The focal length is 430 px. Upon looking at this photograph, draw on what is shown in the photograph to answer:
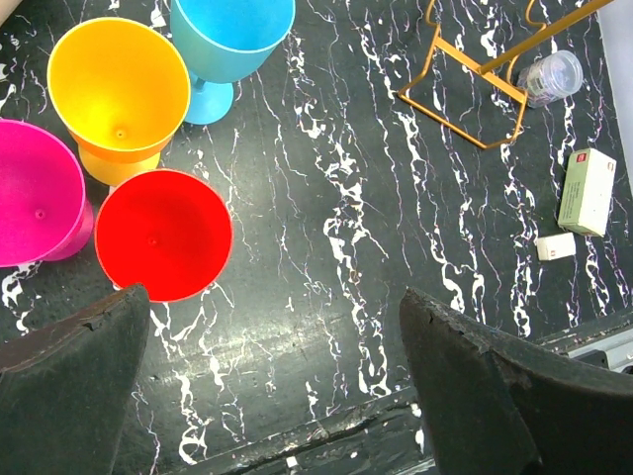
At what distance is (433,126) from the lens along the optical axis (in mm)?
559

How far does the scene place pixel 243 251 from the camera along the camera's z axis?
0.446 metres

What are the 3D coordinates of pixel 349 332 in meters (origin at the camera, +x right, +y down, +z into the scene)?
(0.037, 0.109, 0.491)

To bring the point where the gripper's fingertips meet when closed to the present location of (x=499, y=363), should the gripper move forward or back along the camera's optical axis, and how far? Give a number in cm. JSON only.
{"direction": "back", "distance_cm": 6.3}

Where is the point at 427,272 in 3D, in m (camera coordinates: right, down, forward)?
(0.136, 0.043, 0.541)

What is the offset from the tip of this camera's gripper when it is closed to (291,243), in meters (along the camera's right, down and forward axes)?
(-0.013, -0.012, 0.320)

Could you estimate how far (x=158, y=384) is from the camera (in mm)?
402

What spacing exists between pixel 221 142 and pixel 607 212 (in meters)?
0.543

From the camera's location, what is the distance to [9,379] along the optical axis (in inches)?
2.63

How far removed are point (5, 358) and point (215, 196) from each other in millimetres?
204

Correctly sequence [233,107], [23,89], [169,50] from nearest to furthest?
[169,50]
[23,89]
[233,107]

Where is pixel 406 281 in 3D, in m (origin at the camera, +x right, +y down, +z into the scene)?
(0.108, 0.053, 0.528)

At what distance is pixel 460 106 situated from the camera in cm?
58.0

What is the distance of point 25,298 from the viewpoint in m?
0.359

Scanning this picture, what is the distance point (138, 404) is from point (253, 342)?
12.5 cm

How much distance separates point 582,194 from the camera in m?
0.616

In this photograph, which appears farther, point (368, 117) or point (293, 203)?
point (368, 117)

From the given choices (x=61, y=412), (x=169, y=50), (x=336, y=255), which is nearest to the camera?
(x=61, y=412)

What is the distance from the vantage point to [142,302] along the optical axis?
0.450 feet

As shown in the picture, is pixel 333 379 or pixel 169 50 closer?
pixel 169 50

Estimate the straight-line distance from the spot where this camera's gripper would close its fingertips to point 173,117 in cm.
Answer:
19.4

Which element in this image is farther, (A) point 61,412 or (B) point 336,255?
(B) point 336,255

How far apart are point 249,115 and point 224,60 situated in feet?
0.534

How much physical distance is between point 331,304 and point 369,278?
56mm

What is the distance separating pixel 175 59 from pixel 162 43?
12 mm

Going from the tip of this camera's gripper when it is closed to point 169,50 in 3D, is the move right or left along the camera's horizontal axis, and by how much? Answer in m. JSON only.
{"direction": "left", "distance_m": 0.079}

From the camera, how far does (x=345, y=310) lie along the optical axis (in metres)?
0.491
